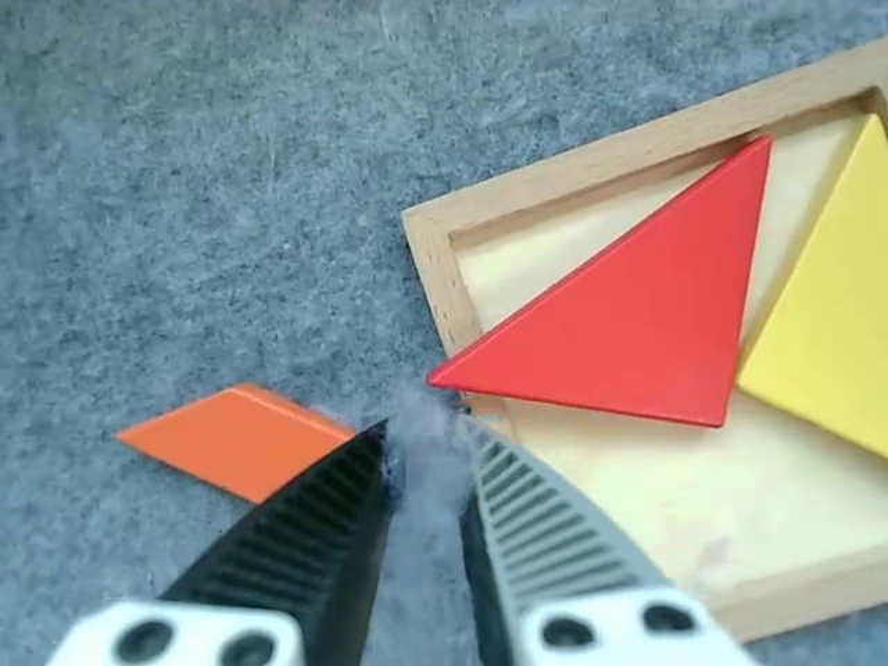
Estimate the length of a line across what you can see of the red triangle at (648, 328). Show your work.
True size ≈ 4.7 cm
Edges: (596, 255), (718, 425)
Size in pixels = √((718 − 596)² + (425 − 255)²) = 209 px
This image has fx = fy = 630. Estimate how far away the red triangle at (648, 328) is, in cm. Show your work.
Depth = focal length × true size ÷ size in pixels = 630 × 4.7 ÷ 209 = 14.2 cm
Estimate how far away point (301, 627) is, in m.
0.076
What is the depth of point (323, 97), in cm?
15.9
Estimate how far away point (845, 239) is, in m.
0.138
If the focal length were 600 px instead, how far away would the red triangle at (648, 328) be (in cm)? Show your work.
Depth = focal length × true size ÷ size in pixels = 600 × 4.7 ÷ 209 = 13.5 cm
